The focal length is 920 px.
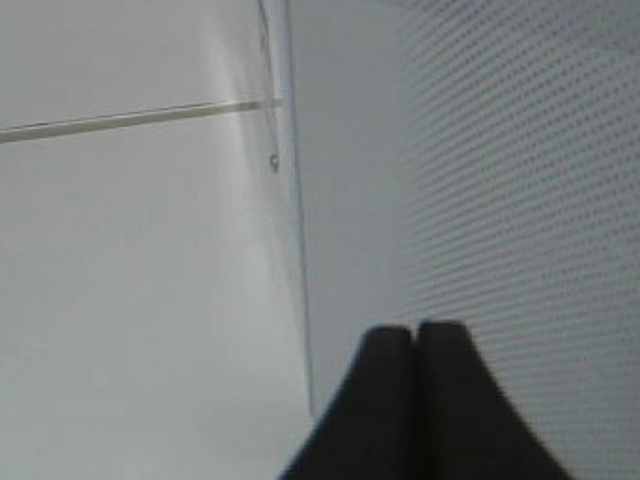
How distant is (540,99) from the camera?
0.560 feet

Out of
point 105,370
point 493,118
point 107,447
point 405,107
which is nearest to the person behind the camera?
point 493,118

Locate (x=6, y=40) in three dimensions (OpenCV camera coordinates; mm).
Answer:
(-196, -127, 599)

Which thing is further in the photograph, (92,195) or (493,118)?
(92,195)

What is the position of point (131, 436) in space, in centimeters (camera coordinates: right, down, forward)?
(-6.7, 7.0, 35.2)

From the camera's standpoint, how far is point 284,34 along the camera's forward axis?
0.801 ft

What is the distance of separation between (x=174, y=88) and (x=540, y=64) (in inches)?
15.82

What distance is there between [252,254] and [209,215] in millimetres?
37

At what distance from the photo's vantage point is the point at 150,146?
0.50m

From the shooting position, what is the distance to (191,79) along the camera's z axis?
21.78 inches

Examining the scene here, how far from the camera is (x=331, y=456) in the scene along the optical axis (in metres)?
0.09

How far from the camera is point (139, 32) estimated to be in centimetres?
60.3

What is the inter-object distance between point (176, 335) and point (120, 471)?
66 millimetres

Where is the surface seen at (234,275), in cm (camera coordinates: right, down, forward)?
(-3.8, 1.5, 41.7)

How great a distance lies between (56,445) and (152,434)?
0.03 metres

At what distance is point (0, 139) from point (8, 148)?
1.1 centimetres

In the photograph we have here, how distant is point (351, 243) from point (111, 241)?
8.26 inches

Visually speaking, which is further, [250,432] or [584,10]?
[250,432]

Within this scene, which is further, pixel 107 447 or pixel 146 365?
pixel 146 365

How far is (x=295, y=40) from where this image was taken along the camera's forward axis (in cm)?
24.0

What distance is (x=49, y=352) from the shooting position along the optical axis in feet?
1.27

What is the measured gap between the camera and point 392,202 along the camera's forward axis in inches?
9.05

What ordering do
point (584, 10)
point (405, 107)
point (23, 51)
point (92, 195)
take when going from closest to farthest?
point (584, 10), point (405, 107), point (92, 195), point (23, 51)
